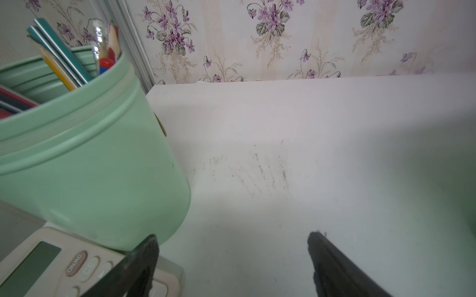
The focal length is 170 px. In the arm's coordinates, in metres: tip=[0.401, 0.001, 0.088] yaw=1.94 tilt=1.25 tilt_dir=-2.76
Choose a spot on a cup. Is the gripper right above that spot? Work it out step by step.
Cup: pixel (90, 166)
Where the gripper would land: (241, 272)
Offset right in the image: about -0.083 m
Offset up in the image: about 0.030 m
Image right, in the arm's axes = (cos(yaw), sin(yaw)) = (cos(1.94), sin(1.94)) = (-0.361, 0.933)
Image up, in the arm's axes = (-sin(yaw), cos(yaw)) = (-0.933, -0.361)
Move = offset right * image right + offset up * image up = -0.083 * (-0.361, 0.933) + 0.030 * (-0.933, -0.361) = (0.002, -0.088) m
New position = tip + move = (0.401, 0.001) + (0.002, -0.088) = (0.403, -0.087) m
Length of the move = sqrt(0.002^2 + (-0.088)^2) = 0.088 m
Lined up (within 0.02 m)? 0.088 >= 0.02, so no
